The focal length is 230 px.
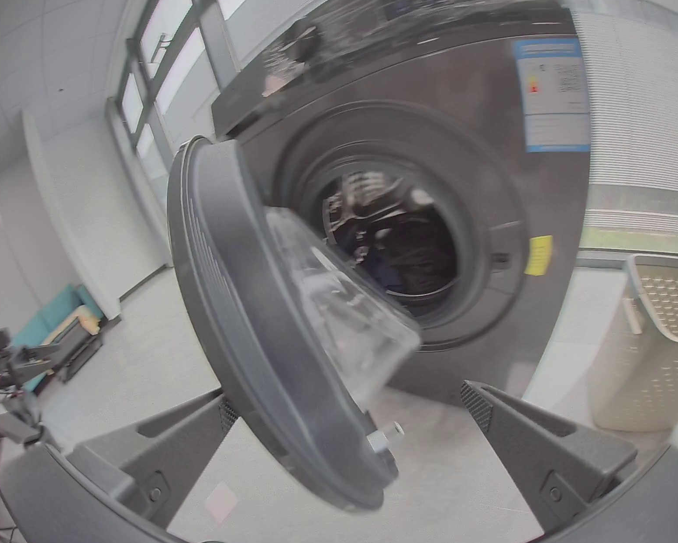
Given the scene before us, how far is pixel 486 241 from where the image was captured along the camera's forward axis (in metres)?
0.254

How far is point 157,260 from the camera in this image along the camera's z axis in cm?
304.0

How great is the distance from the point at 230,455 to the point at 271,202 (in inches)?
30.09

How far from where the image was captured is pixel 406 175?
10.28 inches

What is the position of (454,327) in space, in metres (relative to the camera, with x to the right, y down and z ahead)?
(0.200, 0.098, 0.361)

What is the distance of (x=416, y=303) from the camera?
0.447m

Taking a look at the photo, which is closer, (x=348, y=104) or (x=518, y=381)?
(x=348, y=104)

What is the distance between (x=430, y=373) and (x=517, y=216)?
39.5 cm

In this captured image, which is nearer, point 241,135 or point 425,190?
point 425,190

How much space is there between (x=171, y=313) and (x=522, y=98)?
2239mm

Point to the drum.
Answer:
(350, 205)

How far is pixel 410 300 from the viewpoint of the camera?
1.520ft

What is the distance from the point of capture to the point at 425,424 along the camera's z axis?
503mm

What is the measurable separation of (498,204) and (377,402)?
605 millimetres

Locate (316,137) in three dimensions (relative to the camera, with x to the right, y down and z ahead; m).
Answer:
(-0.034, -0.194, 0.301)

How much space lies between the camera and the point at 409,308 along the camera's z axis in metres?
0.449

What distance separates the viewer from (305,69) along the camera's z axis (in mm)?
230

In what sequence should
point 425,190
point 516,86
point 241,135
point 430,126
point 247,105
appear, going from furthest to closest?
point 241,135 > point 247,105 > point 425,190 > point 430,126 > point 516,86
